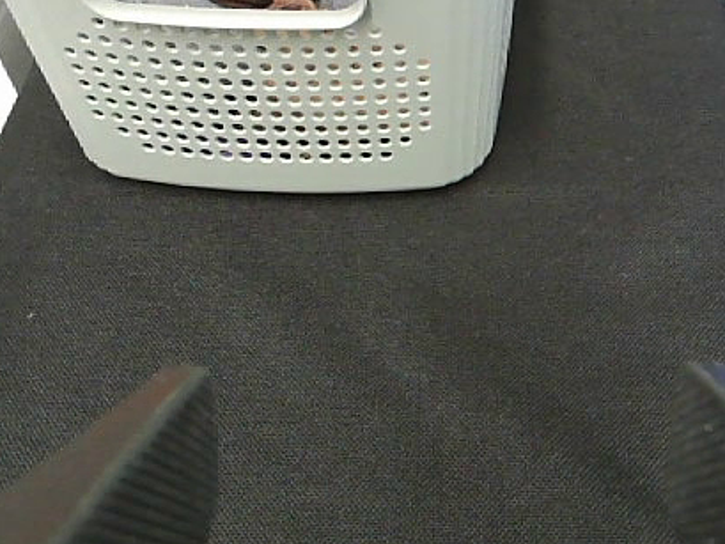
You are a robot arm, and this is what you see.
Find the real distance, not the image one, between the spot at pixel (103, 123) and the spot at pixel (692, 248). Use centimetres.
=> Looks like 30.5 cm.
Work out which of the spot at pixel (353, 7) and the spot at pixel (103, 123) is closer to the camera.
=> I'd say the spot at pixel (353, 7).
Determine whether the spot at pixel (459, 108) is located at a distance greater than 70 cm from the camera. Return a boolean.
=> false
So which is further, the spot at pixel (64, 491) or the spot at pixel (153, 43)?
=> the spot at pixel (153, 43)
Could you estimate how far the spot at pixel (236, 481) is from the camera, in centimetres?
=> It's 38.7 cm away.
